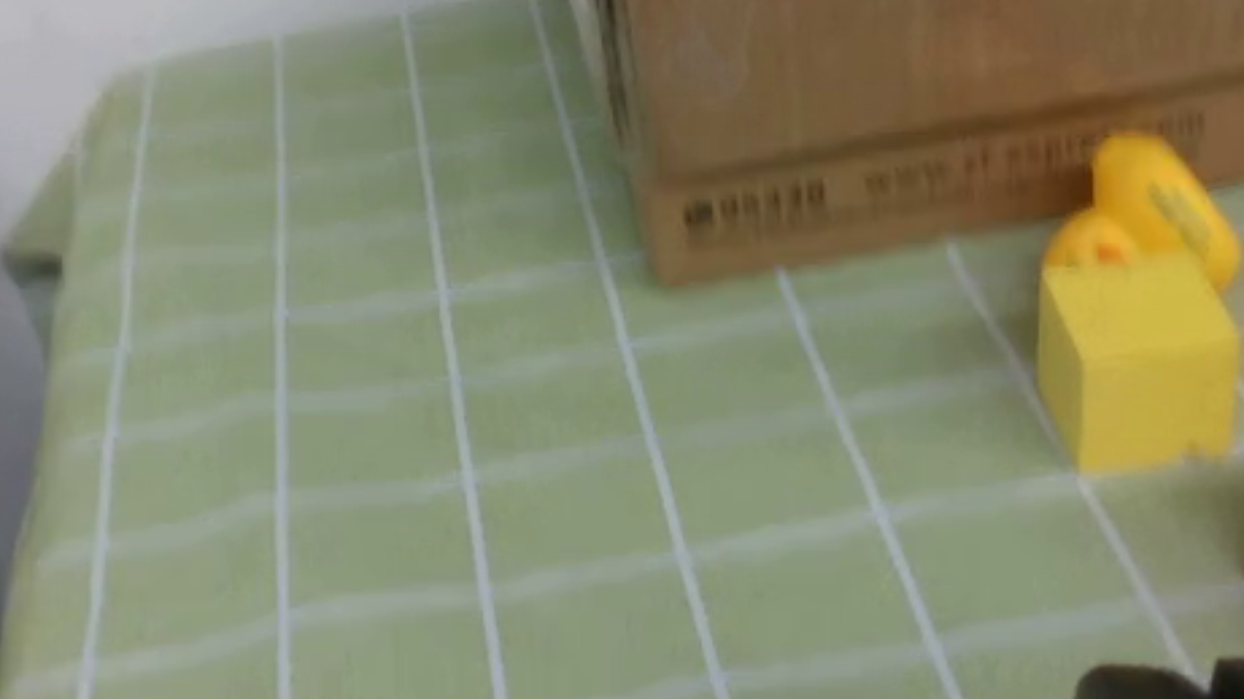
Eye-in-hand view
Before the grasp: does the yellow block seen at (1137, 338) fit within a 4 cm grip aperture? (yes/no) No.
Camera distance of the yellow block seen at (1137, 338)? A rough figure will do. 40 cm.
